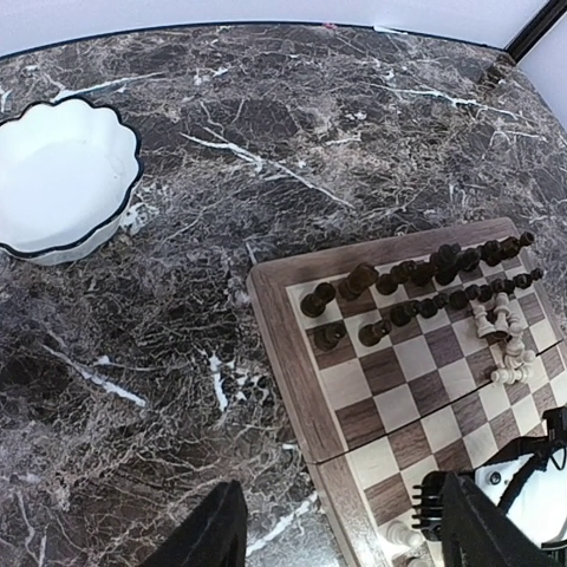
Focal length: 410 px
how far do the fingers have to go forward to get to the board at (411, 402)
Measure in cm. Round it.

~16 cm

Q: how far are the fingertips from the small white scalloped dish at (57, 171)? Measure in cm. Round it.

~32 cm

gripper has to go right for the board at (411, 402)? (Y/N)

Y

